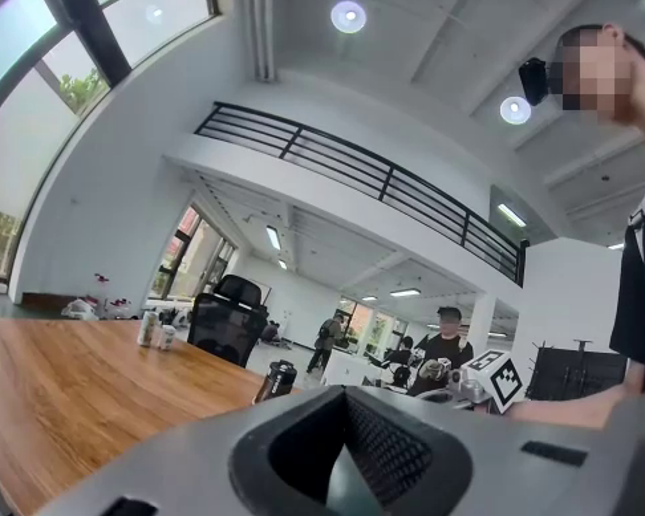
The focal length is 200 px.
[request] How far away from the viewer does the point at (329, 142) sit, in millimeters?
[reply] That's 2936 millimeters.
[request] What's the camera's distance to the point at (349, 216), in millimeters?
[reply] I'd say 2482 millimeters.
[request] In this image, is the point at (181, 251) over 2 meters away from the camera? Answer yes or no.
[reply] Yes
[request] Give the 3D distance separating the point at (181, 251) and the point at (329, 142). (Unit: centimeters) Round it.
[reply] Around 380 centimeters, point to point.
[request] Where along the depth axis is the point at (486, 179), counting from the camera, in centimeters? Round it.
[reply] 325 centimeters, roughly.
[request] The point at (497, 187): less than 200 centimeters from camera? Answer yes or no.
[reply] No
